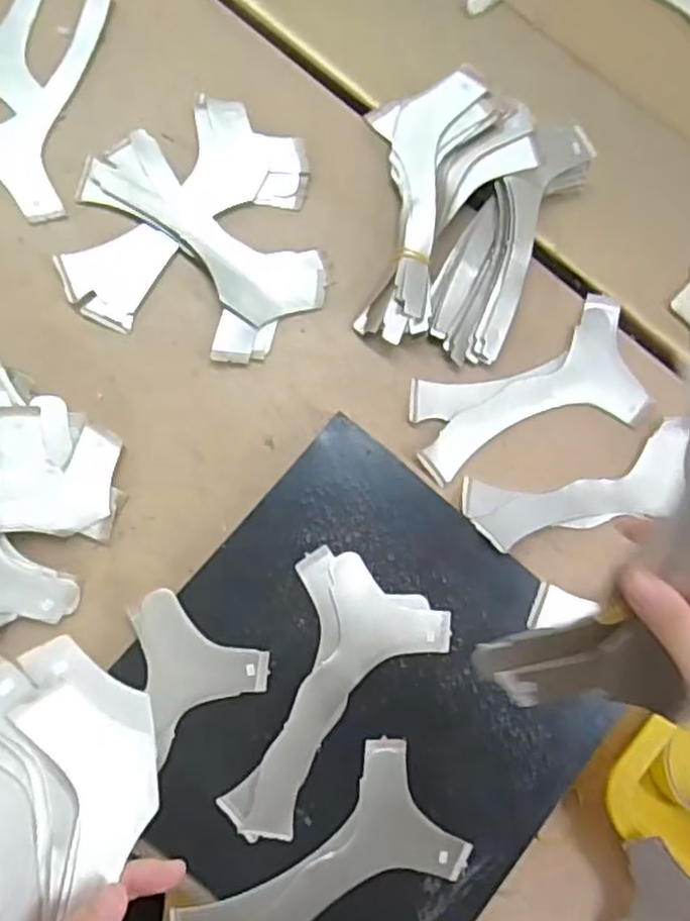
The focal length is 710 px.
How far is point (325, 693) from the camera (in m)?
0.486
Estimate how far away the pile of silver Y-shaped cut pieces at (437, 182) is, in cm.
54.7
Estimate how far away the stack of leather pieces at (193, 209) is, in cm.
53.3
